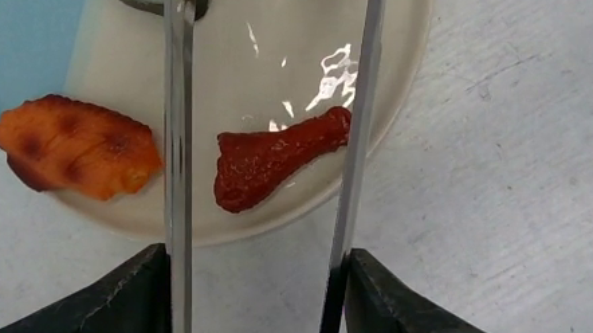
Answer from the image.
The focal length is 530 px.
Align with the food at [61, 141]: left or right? left
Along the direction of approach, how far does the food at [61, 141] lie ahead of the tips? ~0.073 m
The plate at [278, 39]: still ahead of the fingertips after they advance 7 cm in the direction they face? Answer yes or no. yes
